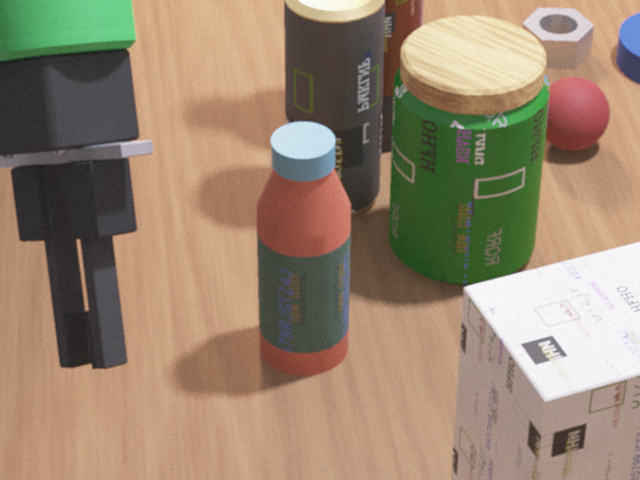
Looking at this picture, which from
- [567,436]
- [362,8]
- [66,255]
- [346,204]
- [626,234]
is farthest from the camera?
[626,234]

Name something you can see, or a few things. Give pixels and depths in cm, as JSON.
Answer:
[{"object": "nut", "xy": [561, 35], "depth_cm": 113.1}, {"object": "jar", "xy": [467, 149], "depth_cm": 91.0}]

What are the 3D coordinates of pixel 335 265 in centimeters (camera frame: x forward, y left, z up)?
(87.9, -0.7, -1.2)

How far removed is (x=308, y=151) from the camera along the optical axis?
84.7 cm

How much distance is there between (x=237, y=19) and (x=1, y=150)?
1.392ft

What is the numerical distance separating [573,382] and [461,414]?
0.090 m

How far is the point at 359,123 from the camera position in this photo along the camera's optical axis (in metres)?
0.978

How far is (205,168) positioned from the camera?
105.5 cm

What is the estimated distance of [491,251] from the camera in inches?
37.50

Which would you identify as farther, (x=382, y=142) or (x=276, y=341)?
(x=382, y=142)

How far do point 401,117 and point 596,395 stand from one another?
27.6cm

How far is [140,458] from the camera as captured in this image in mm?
869

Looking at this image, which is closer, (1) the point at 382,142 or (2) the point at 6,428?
(2) the point at 6,428

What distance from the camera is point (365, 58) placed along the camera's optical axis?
0.955 metres

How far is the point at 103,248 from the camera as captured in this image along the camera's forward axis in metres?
0.787

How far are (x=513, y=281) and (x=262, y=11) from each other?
19.86 inches

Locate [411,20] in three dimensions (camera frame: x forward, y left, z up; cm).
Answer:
(102.1, -5.1, 12.3)

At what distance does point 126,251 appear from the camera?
39.13 inches
